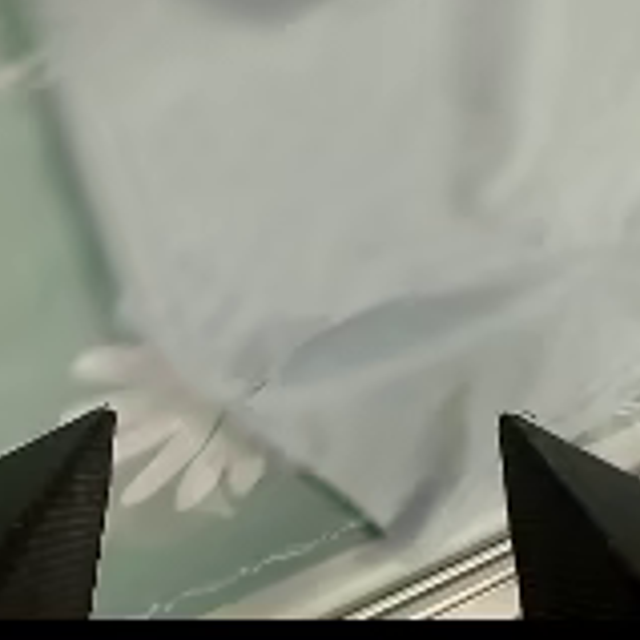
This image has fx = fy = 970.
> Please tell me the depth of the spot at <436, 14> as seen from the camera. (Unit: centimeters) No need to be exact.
Approx. 23 cm
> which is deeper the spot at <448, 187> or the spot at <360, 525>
The spot at <360, 525>
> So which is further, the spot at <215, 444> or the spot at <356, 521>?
The spot at <356, 521>
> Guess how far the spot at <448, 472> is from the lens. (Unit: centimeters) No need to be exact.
Approx. 40 cm
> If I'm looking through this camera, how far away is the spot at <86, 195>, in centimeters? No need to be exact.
Approx. 22 cm
